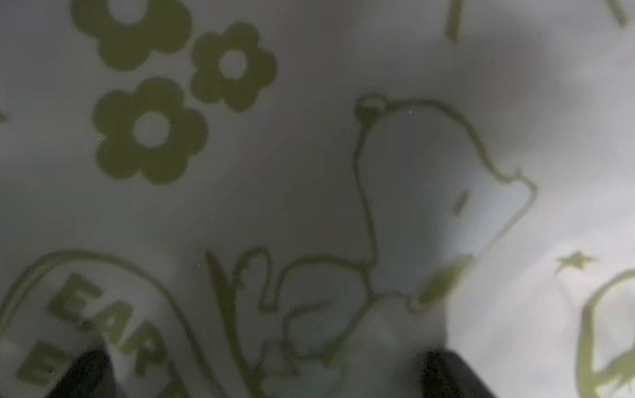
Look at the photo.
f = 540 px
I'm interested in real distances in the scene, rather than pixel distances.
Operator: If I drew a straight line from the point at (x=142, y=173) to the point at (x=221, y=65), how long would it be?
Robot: 0.8 inches.
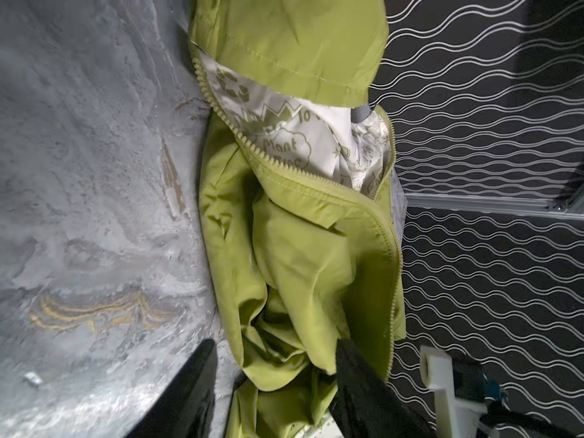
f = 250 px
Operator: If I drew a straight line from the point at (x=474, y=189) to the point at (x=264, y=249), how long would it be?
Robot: 32.7 inches.
